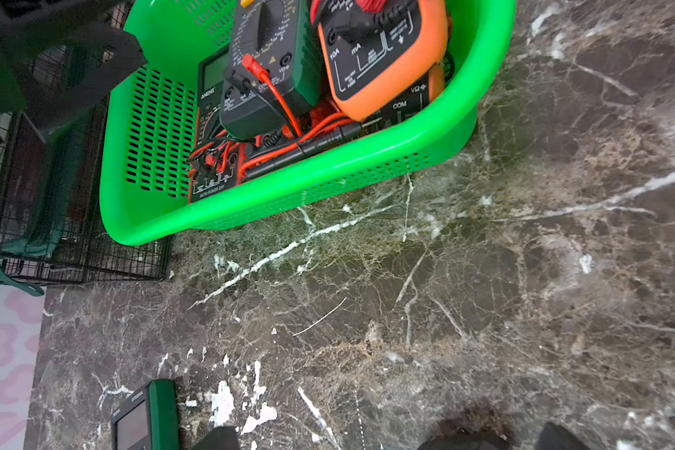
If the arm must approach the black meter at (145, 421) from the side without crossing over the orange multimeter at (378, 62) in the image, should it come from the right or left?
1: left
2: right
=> 1: left
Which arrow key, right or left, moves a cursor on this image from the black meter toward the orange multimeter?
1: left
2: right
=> 2: right
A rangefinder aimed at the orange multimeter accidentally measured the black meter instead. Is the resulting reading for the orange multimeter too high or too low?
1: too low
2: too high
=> 2: too high
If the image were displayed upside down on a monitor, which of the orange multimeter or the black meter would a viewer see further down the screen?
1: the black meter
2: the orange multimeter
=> 2: the orange multimeter
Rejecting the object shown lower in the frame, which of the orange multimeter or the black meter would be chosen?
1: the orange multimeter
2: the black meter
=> 1: the orange multimeter
